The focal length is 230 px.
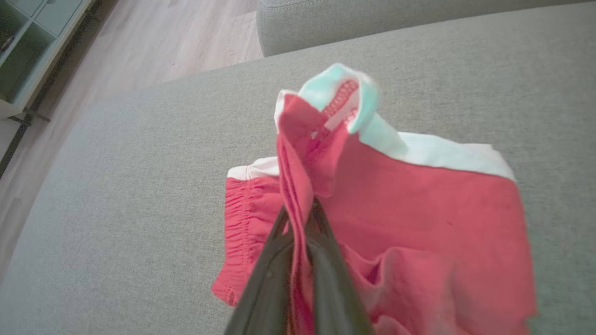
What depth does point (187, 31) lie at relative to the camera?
3.872ft

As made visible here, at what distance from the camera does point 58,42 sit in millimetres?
1450

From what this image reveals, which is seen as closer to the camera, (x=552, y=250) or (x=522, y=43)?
(x=552, y=250)

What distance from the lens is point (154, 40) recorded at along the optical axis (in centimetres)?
130.0

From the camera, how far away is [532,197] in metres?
0.128

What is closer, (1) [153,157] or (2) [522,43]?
(2) [522,43]

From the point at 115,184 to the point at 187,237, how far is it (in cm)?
16.2

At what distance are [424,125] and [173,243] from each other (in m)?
0.237

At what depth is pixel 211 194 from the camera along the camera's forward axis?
21.7 centimetres

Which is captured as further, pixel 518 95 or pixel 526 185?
pixel 518 95

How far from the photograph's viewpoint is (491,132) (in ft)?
0.486

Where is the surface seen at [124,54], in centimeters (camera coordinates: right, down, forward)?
(-109.7, -83.2, 140.3)

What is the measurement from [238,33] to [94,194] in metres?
0.965

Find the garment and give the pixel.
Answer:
(418, 224)

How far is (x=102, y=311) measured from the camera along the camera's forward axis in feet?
0.753

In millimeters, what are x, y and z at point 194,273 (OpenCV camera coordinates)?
(-90, 76, 197)

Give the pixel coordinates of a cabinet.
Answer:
(28, 42)

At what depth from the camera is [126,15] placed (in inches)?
65.57

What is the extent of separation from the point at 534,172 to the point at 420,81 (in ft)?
0.332
